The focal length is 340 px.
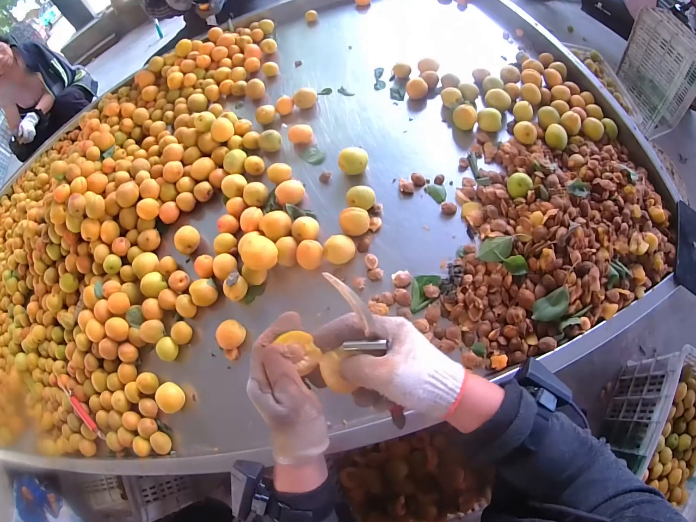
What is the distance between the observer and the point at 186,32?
3.374 ft

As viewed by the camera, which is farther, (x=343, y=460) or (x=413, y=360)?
(x=343, y=460)

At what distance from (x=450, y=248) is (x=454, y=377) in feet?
0.806

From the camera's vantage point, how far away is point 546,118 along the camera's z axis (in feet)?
1.682

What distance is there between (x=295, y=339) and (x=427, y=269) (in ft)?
0.800

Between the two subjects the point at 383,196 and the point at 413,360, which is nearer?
the point at 413,360

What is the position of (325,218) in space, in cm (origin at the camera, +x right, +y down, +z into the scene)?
(-3.6, -6.9, 54.1)

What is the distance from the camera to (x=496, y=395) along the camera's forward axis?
0.858 ft

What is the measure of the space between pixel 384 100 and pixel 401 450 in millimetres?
679

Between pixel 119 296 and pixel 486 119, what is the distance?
0.715m

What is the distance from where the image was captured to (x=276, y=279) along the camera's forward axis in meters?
0.504

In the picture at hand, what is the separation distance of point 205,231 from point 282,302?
21.1cm

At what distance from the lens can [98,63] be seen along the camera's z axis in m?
2.024

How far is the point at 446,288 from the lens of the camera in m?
0.448

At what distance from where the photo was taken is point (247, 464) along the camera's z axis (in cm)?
29.2

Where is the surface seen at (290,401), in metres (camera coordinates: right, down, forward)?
(-0.047, 0.119, 0.263)

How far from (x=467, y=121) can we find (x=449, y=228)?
8.09 inches

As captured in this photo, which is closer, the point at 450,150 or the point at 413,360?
the point at 413,360

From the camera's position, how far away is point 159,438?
41.2 centimetres

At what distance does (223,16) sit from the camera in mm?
946

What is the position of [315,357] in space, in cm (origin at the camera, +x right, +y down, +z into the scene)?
(-2.9, 8.7, 29.4)
